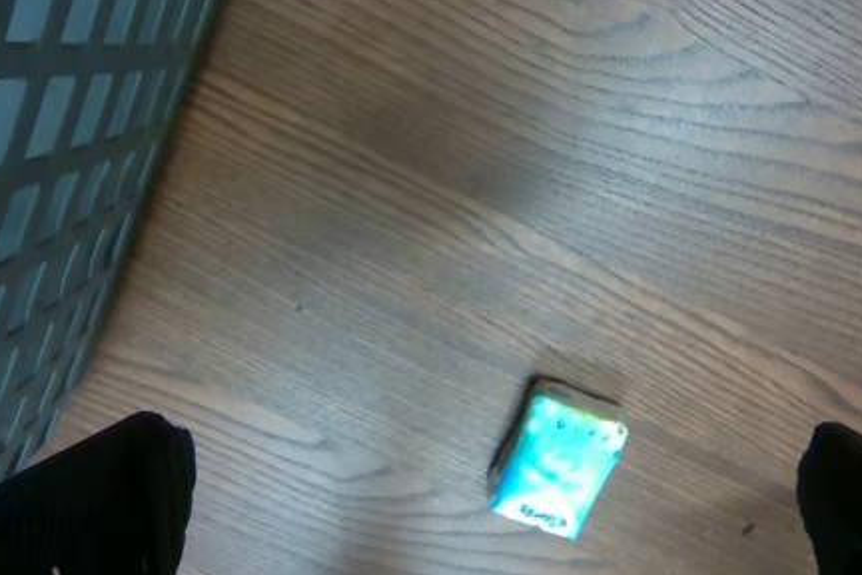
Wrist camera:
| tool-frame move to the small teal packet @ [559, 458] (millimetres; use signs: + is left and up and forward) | (-37, -187, 179) |
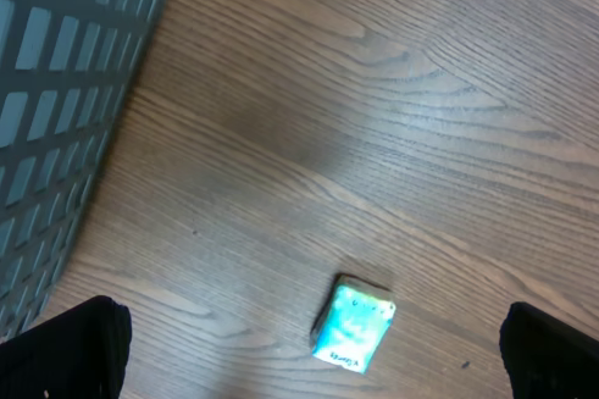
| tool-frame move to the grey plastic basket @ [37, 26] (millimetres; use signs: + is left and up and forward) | (111, 58, 99) |
